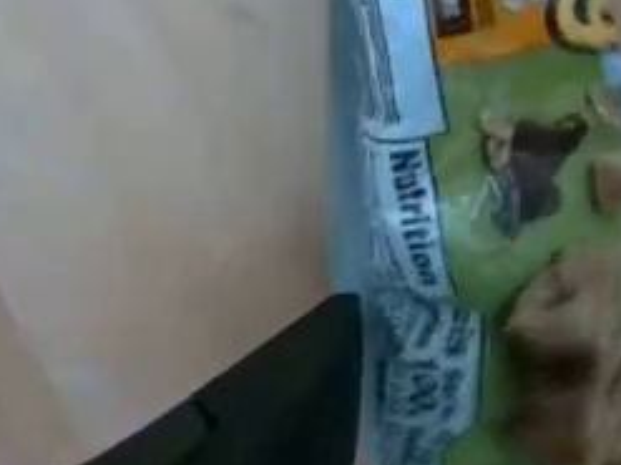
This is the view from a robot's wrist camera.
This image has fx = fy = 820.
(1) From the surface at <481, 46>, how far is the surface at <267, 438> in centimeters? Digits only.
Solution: 4.5
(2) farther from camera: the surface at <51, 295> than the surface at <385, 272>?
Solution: Yes.
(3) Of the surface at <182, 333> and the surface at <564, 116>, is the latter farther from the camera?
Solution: No.
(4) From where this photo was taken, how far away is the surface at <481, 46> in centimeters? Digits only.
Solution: 8.4
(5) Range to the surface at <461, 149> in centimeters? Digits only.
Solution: 8.5
